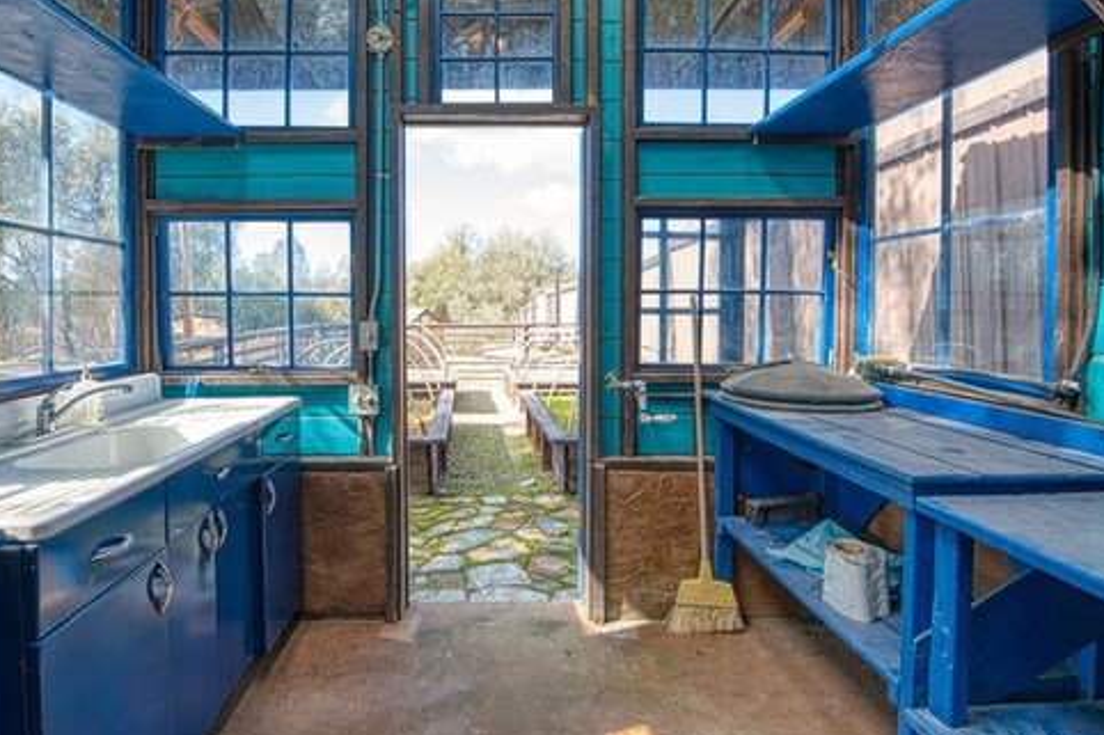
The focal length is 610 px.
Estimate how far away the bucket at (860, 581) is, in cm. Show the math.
Opposite edges: (855, 539), (856, 622)
Actual size ≈ 25.0 cm
Size in pixels = √((856 - 855)² + (622 - 539)²) = 83 px
Depth = focal length × actual size / size in pixels = 610 × 25.0 / 83 = 183.7 cm
